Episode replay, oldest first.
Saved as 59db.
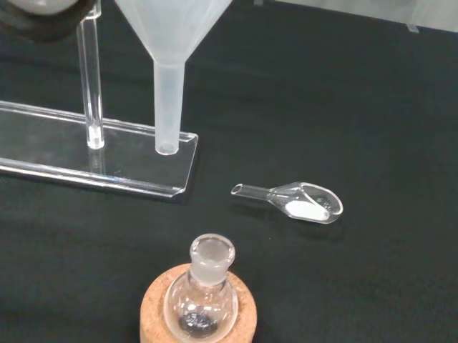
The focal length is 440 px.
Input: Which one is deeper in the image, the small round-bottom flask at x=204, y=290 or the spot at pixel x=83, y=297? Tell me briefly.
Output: The spot at pixel x=83, y=297 is the farther one.
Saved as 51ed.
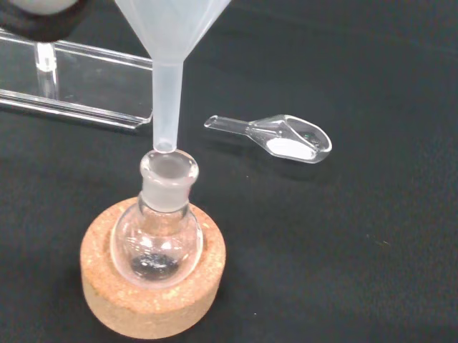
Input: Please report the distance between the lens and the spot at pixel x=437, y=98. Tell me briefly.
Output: 0.488 meters from the camera.
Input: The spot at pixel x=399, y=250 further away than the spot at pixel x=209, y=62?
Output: no
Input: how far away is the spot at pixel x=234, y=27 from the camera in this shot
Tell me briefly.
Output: I'd say 0.519 meters.
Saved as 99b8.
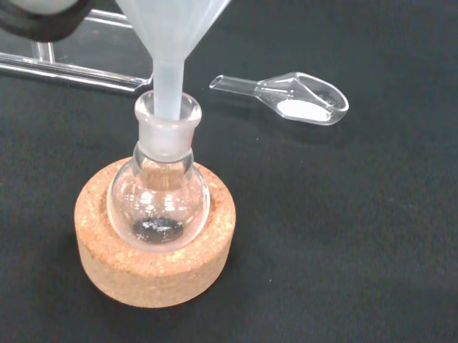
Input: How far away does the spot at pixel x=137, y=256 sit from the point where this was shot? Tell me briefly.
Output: The spot at pixel x=137, y=256 sits about 0.195 meters away.
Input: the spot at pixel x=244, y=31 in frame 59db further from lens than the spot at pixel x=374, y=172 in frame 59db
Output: yes
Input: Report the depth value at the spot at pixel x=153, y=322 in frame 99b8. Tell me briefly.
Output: Close to 0.205 meters.
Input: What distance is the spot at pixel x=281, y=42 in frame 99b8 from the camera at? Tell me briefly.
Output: Looks like 0.420 meters.
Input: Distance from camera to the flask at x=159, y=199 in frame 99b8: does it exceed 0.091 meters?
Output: yes
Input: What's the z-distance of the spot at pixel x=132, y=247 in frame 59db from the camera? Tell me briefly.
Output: Its depth is about 0.362 meters.
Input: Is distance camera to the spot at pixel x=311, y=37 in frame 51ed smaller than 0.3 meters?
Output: no
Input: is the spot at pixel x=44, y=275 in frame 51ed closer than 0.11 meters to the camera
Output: no
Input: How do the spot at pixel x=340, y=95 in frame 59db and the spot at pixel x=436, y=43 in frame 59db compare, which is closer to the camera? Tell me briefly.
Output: The spot at pixel x=340, y=95 in frame 59db is in front.
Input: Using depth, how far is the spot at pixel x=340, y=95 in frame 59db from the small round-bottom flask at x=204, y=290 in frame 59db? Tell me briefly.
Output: My estimate is 0.430 meters.
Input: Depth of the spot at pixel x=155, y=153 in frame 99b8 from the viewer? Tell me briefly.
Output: That's 0.180 meters.
